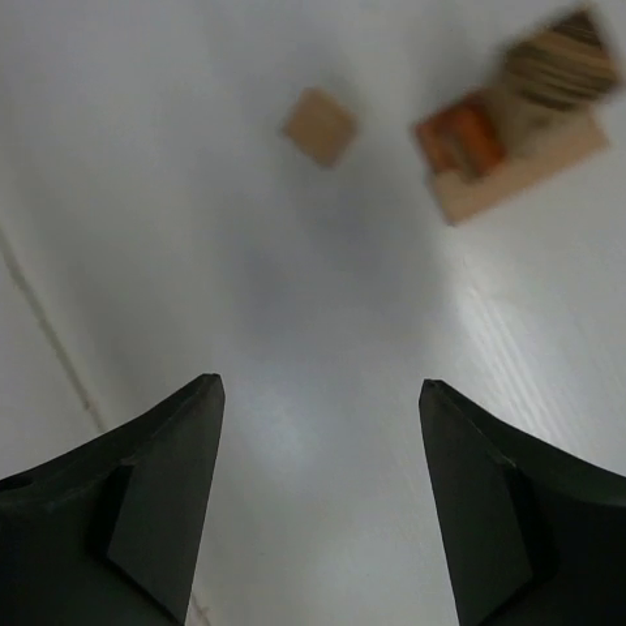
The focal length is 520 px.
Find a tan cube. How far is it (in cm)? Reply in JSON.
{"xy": [321, 124], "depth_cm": 29.2}
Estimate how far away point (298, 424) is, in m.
0.33
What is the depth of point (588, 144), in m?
0.28
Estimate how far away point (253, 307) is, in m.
0.32
